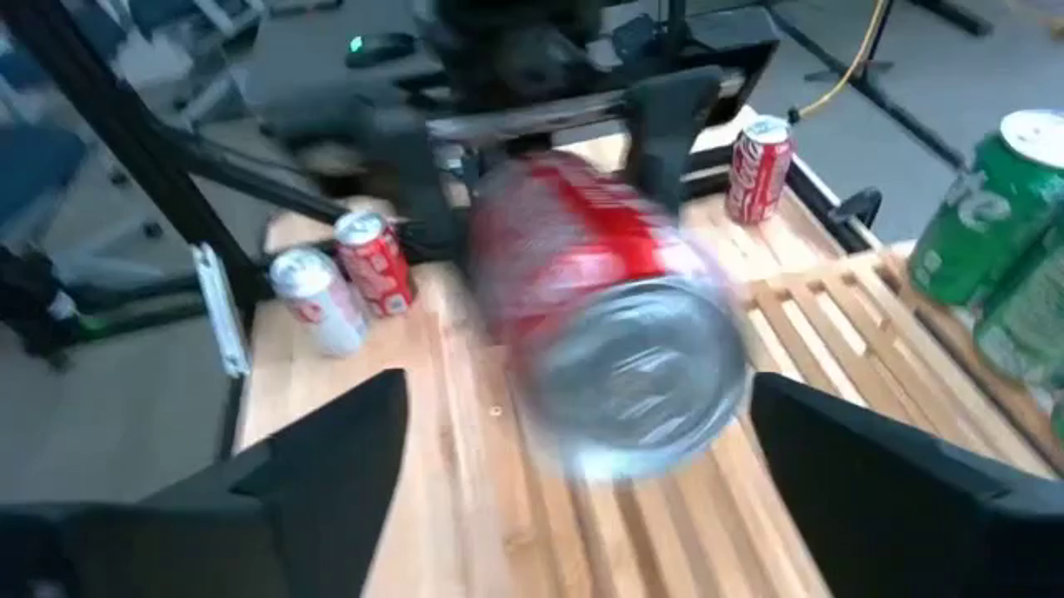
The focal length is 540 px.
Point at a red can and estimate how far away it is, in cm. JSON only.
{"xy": [762, 151], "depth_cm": 61.5}
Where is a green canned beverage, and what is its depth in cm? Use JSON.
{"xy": [1021, 321], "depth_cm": 30.8}
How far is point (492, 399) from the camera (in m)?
0.57
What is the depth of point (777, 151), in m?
0.61
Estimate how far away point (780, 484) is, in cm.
9.6
